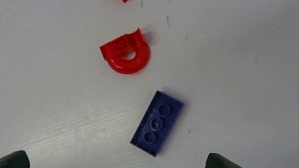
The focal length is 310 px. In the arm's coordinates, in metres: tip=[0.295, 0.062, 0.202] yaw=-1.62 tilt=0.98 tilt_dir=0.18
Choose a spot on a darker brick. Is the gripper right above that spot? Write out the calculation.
Darker brick: pixel (157, 124)
Spot straight below the gripper: (182, 149)
Error right in the picture ≈ -0.024 m
Error up in the picture ≈ 0.027 m
Picture right, in the arm's axes = (cos(yaw), sin(yaw)) = (cos(-1.62), sin(-1.62)) = (-0.049, -0.999)
Picture up, in the arm's axes = (-sin(yaw), cos(yaw)) = (0.999, -0.049)
Move = error right × picture right + error up × picture up = -0.024 × (-0.049, -0.999) + 0.027 × (0.999, -0.049) = (0.028, 0.023) m
Target = tip + move = (0.295, 0.062) + (0.028, 0.023) = (0.323, 0.085) m
Length of the move = √(0.028² + 0.023²) = 0.036 m
Lined up (within 0.02 m)? 0.036 ≥ 0.02, so no
